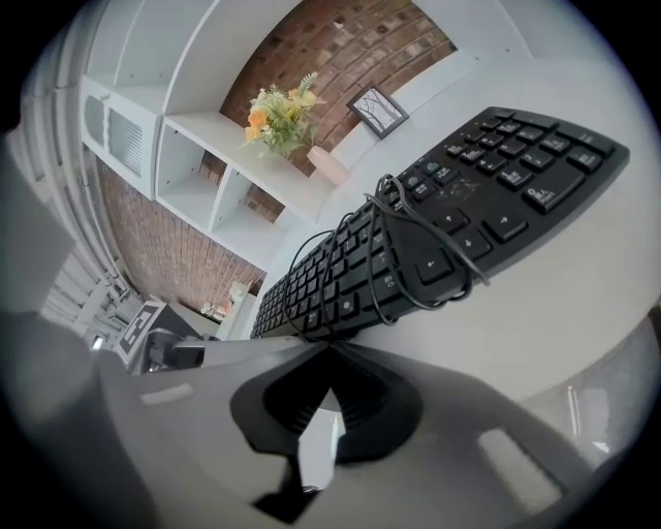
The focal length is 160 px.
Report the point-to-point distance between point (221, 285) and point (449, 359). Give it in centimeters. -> 155.5
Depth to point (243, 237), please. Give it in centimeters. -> 51.6
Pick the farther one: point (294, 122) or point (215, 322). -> point (215, 322)
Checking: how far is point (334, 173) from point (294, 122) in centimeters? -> 16.3
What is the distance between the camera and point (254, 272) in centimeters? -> 102.6
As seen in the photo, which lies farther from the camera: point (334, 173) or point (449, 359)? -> point (334, 173)
